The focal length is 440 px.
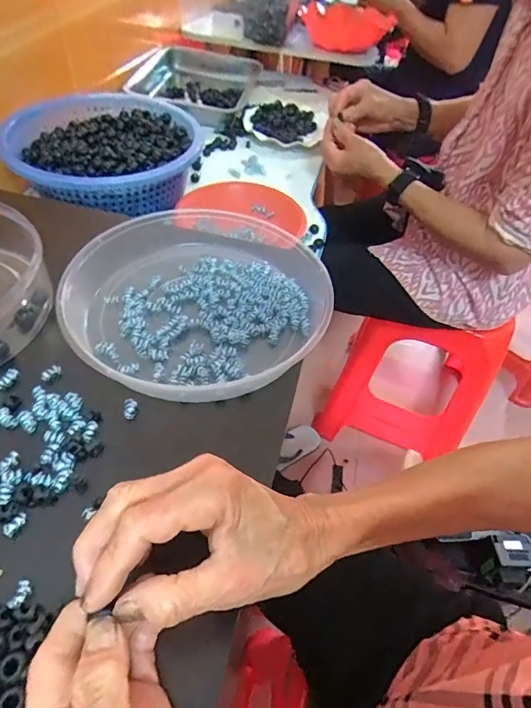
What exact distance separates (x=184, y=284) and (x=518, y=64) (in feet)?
1.707

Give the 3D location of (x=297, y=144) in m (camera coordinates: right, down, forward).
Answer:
(0.062, -0.408, 0.865)

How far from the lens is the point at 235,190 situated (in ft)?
2.375

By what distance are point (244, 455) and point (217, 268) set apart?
202mm

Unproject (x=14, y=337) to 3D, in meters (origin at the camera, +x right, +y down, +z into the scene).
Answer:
(-0.222, -0.015, 0.394)

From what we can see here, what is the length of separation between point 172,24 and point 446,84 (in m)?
0.815

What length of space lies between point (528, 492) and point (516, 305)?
1.809 feet

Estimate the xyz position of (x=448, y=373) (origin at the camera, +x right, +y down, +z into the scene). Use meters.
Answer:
(0.585, 0.064, 1.418)

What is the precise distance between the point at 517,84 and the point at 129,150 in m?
0.517

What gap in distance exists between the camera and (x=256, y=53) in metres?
1.130

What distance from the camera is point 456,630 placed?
0.395 metres

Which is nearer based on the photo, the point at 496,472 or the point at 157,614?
the point at 157,614

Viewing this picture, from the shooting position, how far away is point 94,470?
319 millimetres

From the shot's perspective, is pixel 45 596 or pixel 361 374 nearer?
pixel 45 596

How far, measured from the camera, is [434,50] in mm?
1227

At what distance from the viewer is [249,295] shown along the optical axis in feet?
1.424

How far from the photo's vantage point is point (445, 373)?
1418 millimetres

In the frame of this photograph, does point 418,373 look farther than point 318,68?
Yes

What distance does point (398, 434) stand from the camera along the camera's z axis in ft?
3.680

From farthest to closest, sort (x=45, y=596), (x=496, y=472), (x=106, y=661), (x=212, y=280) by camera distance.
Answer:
(x=212, y=280)
(x=496, y=472)
(x=45, y=596)
(x=106, y=661)

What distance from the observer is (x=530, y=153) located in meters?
0.552

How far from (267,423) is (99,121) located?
59.1cm

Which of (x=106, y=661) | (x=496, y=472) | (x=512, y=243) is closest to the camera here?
(x=106, y=661)
